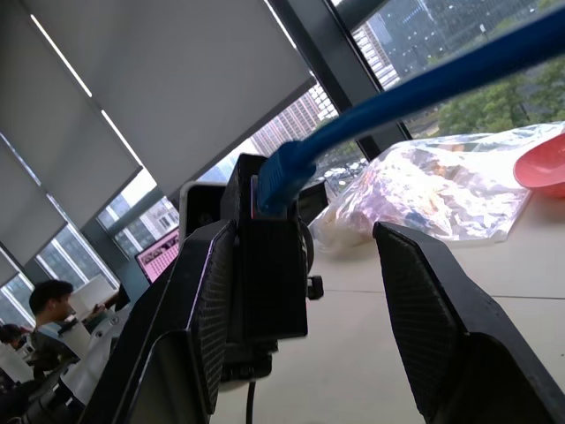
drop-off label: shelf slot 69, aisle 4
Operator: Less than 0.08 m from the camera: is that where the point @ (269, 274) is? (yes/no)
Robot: no
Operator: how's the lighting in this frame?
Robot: Daylight comes in through the windows behind, leaving the gripper and the black device fairly dark.
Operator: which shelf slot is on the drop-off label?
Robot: slot 69
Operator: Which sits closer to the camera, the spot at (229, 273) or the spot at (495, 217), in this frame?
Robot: the spot at (229, 273)
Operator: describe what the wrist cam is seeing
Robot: A tilted view of an office with black gripper jaws over a pale tabletop, a blue cable going into a black device, a clear plastic bag, and people near large windows with grey blinds.
